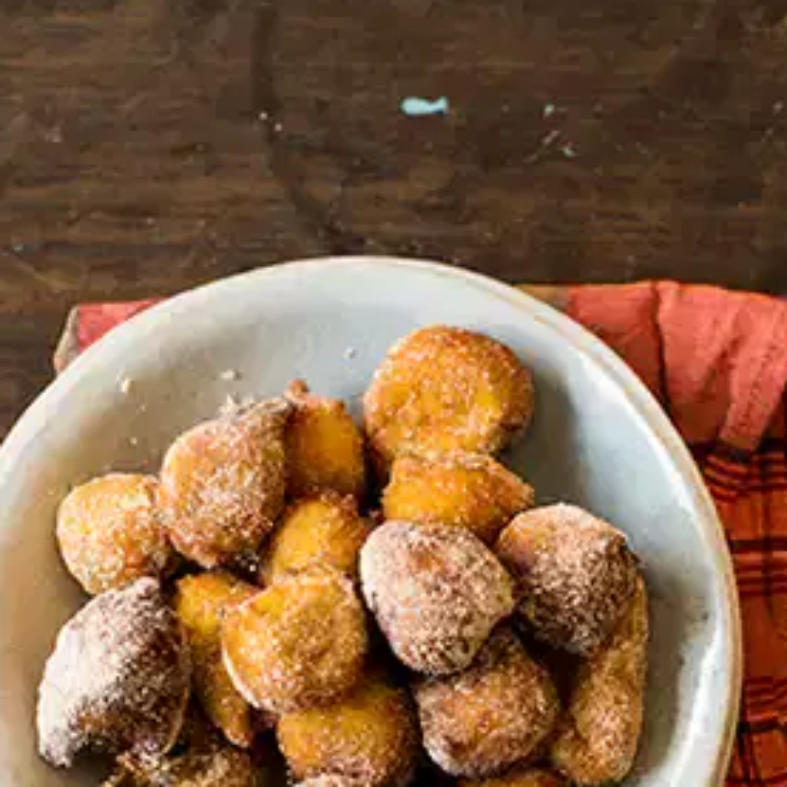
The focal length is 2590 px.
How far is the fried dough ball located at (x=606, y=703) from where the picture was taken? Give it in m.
It's roughly 0.74 m from the lens.
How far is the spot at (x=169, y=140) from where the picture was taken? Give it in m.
It's roughly 0.84 m from the lens.
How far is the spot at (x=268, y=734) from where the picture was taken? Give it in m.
It's roughly 0.75 m from the lens.
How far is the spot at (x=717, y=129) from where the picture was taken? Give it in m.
It's roughly 0.86 m from the lens.
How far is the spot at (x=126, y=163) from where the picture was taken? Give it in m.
It's roughly 0.84 m from the lens.
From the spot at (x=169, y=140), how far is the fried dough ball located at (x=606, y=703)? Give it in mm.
Roughly 251 mm.
